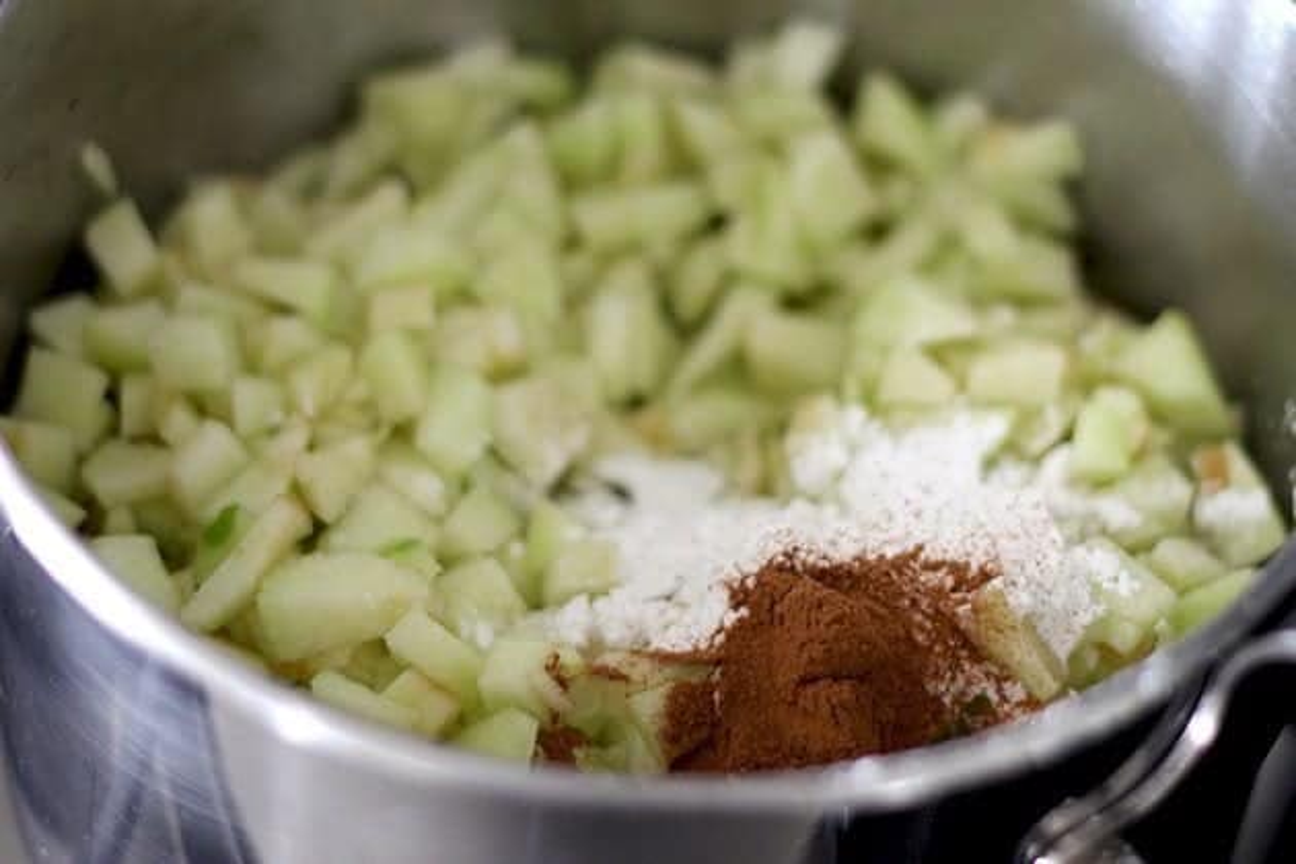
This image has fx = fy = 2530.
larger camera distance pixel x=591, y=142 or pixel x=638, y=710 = pixel x=591, y=142
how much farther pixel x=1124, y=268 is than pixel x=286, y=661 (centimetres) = 10.6
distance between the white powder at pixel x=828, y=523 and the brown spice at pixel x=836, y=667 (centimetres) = 5.0
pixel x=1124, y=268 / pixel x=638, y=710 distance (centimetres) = 17.2
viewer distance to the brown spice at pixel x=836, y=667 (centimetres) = 39.5
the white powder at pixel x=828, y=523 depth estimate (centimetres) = 44.0
